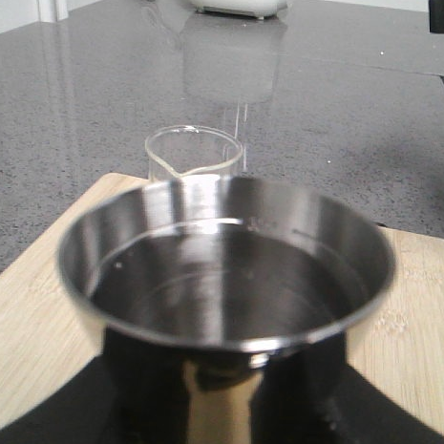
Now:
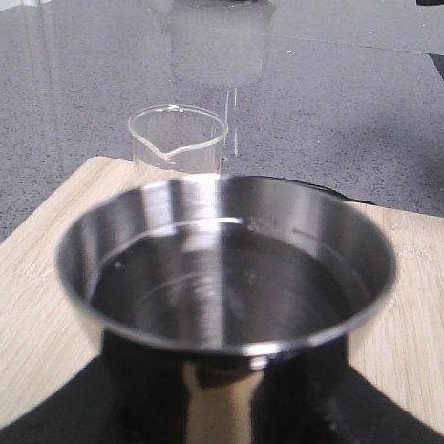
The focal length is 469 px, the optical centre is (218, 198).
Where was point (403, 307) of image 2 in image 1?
[413, 331]
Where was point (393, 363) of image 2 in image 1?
[404, 387]
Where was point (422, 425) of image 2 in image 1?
on the gripper
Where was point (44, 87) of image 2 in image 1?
[60, 103]
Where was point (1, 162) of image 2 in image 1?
[17, 177]
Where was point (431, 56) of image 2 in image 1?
[441, 78]
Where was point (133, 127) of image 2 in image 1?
[149, 147]
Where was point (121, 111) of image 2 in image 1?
[135, 128]
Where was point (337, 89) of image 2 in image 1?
[348, 109]
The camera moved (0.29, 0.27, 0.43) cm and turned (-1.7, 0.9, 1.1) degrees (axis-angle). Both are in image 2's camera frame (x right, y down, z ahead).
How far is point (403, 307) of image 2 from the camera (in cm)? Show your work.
Same point in image 1: (413, 331)
Lens distortion: small
Without the rotation = (413, 331) rotated by (1.7, -0.9, -1.1) degrees = (405, 312)
Disparity in y = 312 - 307 = 5 px, too small to triangulate
Estimated depth ≈ 22.4 cm
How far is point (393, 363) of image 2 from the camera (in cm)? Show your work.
Same point in image 1: (404, 387)
Lens distortion: small
Without the rotation = (404, 387) rotated by (1.7, -0.9, -1.1) degrees = (397, 366)
Disparity in x = 397 - 393 = 4 px, too small to triangulate
Estimated depth ≈ 19.6 cm
